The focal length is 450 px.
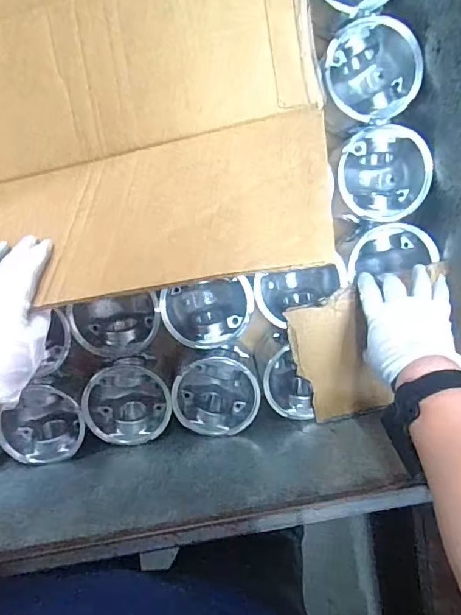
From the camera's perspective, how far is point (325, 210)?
1.039ft

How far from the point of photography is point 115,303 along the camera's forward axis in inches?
24.40

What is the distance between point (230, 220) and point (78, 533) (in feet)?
1.151

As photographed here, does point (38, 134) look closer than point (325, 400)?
Yes

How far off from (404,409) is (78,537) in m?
0.340

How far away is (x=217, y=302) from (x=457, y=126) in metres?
0.349

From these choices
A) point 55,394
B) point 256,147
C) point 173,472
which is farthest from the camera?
point 55,394

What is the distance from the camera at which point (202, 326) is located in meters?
0.573

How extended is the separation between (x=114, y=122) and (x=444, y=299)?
404 mm

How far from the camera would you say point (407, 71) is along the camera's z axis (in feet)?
1.804

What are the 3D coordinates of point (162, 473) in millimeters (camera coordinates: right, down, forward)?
(-81, 199, 537)

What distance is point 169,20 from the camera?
437 millimetres

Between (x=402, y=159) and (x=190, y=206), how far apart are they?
354mm

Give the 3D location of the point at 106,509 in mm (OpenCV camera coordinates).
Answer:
(-135, 220, 487)

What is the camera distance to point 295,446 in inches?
21.67

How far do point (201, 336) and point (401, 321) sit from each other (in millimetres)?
240

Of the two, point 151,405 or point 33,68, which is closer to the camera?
point 33,68

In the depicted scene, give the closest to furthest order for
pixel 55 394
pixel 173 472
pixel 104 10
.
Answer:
pixel 104 10 → pixel 173 472 → pixel 55 394

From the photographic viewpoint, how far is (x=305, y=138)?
37.7cm

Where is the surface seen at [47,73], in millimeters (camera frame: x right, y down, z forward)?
(-192, -244, 467)

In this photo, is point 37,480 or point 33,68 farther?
point 37,480

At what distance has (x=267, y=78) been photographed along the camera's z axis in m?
0.416

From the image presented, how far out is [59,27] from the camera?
45.9 centimetres
